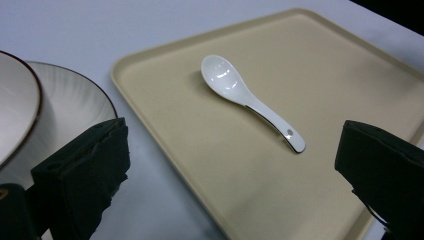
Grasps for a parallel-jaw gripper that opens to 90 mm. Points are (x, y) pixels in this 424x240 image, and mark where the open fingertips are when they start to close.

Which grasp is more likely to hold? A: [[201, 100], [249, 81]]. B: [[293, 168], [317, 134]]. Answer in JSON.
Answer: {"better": "A", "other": "slips"}

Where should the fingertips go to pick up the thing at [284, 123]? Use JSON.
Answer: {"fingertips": [[213, 102], [245, 81]]}

